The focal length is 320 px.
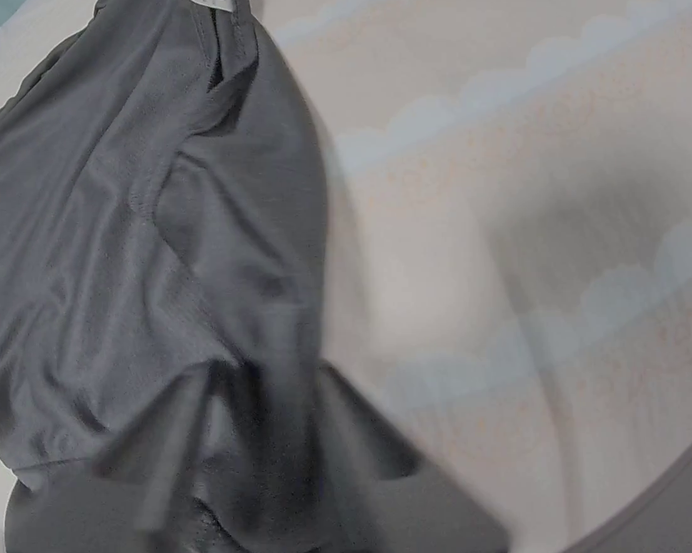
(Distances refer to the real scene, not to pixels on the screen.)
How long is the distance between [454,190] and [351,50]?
0.240 feet

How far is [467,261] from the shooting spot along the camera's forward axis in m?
0.096

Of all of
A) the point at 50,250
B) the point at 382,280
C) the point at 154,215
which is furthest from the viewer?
the point at 50,250

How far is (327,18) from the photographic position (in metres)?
0.121

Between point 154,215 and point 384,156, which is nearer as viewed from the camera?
point 384,156

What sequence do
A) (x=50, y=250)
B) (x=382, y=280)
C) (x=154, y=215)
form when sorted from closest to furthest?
1. (x=382, y=280)
2. (x=154, y=215)
3. (x=50, y=250)

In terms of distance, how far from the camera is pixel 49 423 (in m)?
0.141

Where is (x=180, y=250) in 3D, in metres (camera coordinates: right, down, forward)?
(-0.073, -0.010, 0.133)

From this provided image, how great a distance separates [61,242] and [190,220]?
117mm

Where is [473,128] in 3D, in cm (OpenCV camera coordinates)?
(4.4, -4.6, 10.0)

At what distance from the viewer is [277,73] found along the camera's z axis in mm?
136

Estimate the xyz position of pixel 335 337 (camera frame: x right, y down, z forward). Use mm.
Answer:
(-3, 18, 100)

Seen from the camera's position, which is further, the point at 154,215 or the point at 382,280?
the point at 154,215

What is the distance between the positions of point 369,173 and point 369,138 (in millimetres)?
14

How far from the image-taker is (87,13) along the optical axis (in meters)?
0.211

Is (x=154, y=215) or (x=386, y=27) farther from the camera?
(x=154, y=215)

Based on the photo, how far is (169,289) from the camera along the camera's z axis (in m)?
0.132

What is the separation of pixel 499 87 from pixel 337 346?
0.101 meters

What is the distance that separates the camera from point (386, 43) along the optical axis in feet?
0.368

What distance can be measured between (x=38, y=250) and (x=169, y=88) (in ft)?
0.506

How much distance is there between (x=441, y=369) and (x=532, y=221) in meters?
0.048

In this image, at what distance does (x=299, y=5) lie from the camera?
126mm

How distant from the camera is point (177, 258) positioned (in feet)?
0.441
